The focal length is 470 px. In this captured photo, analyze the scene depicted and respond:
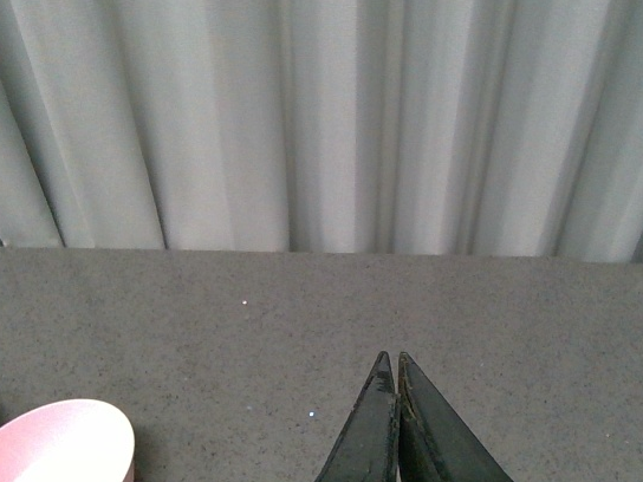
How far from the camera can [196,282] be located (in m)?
0.603

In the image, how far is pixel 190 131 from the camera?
577 millimetres

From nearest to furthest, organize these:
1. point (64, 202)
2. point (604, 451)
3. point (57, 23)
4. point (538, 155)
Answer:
point (604, 451) → point (57, 23) → point (538, 155) → point (64, 202)

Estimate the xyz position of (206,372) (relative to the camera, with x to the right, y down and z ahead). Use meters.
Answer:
(-0.115, 0.132, 0.470)

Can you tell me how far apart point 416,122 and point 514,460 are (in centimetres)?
40.0

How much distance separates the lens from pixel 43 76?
20.65 inches

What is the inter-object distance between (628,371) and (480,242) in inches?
10.92

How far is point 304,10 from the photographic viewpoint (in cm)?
52.3

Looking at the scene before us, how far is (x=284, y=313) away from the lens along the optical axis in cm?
54.5

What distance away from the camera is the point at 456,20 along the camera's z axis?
0.517 meters

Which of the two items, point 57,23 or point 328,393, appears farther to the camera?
point 57,23

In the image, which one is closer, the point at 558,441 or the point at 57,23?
the point at 558,441

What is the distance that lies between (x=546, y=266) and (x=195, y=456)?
1.624 ft

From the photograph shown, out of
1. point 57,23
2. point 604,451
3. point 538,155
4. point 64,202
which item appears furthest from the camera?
point 64,202

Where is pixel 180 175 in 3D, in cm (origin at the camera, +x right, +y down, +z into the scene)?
(-18.0, -8.3, 61.3)

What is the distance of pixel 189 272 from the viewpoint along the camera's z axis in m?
0.622

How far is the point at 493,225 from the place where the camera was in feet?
2.179

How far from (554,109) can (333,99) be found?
26.5 centimetres

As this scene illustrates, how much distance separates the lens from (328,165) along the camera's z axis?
24.07 inches

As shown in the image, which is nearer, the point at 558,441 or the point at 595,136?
the point at 558,441

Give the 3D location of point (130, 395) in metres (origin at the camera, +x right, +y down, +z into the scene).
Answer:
(-0.181, 0.147, 0.448)

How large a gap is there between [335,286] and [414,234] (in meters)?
0.157

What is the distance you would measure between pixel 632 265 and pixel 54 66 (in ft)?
2.473
